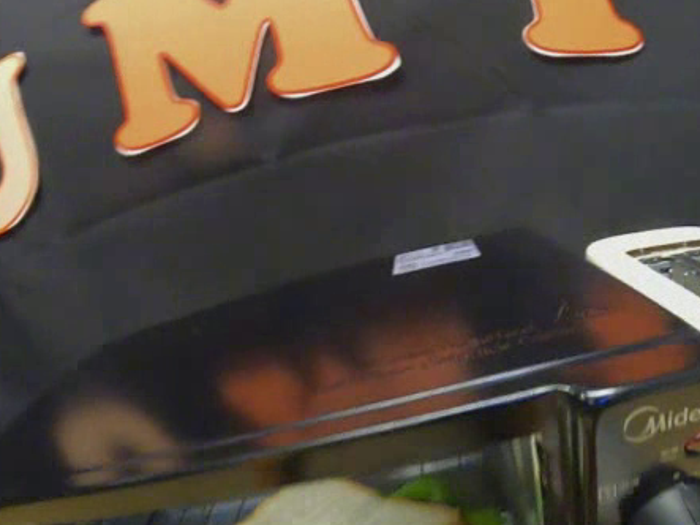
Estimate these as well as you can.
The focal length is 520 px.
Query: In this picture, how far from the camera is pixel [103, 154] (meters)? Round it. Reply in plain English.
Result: Pixel [103, 154] appears at a camera distance of 0.60 meters.
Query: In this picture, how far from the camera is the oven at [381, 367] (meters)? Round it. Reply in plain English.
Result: The oven at [381, 367] appears at a camera distance of 0.14 meters.
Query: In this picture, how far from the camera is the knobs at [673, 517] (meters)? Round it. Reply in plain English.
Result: The knobs at [673, 517] appears at a camera distance of 0.10 meters.
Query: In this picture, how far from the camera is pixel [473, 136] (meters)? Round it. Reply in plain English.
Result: Pixel [473, 136] appears at a camera distance of 0.56 meters.
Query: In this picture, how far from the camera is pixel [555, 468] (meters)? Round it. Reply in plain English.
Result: Pixel [555, 468] appears at a camera distance of 0.12 meters.
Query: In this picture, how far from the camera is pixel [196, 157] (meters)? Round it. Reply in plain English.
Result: Pixel [196, 157] appears at a camera distance of 0.59 meters.
